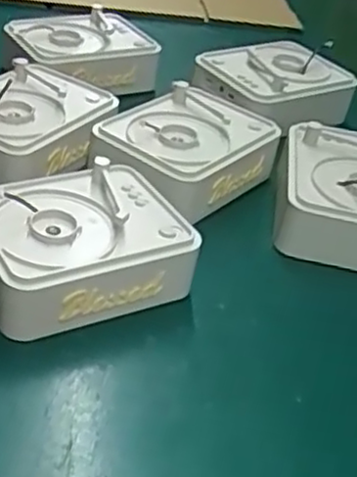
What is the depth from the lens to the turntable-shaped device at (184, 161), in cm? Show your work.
Edges: (89, 162), (280, 129)
Physical size parallel to the image plane ≈ 14.6 cm
Apparent size = √((280 - 89)² + (162 - 129)²) = 194 px
Focal length ≈ 710 px
Depth = focal length × physical size / apparent size = 710 × 14.6 / 194 = 53.4 cm
